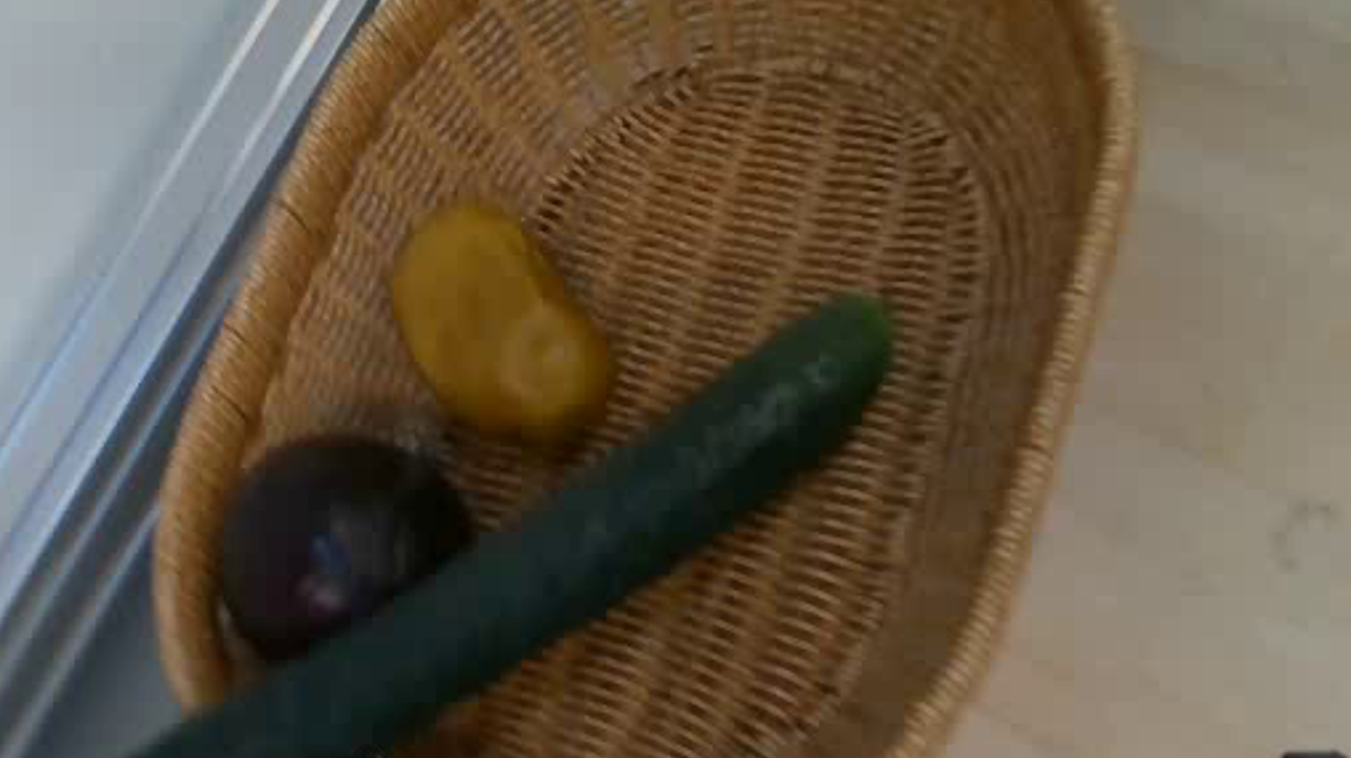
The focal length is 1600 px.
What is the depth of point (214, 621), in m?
0.497
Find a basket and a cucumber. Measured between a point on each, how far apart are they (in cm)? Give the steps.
Basket: pixel (1086, 293), depth ≈ 41.9 cm
Cucumber: pixel (474, 613), depth ≈ 44.5 cm
Offset across the image ≈ 18.2 cm
Depth offset = 44.5 - 41.9 = 2.6 cm
Distance = √(offset across the image² + depth offset²) = √(18.2² + 2.6²) = 18.4 cm
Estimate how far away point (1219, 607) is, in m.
0.450
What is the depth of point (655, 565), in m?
0.464
